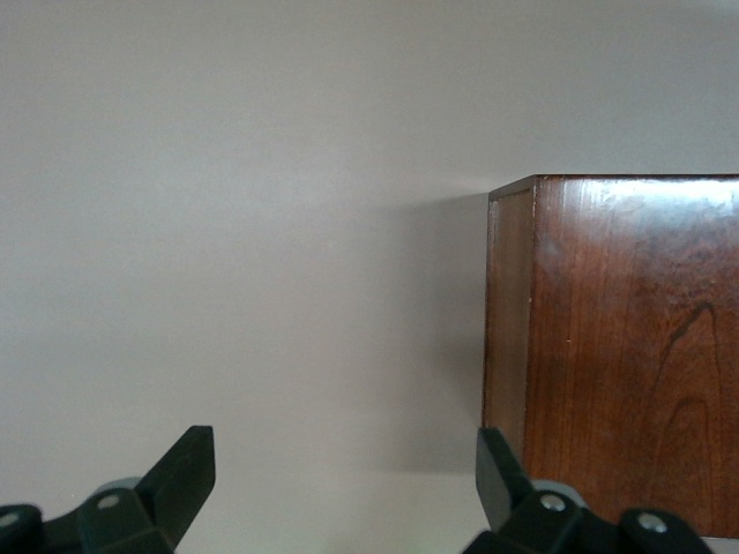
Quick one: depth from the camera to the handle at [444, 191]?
I don't see a handle.
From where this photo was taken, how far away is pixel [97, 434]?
27.0 inches
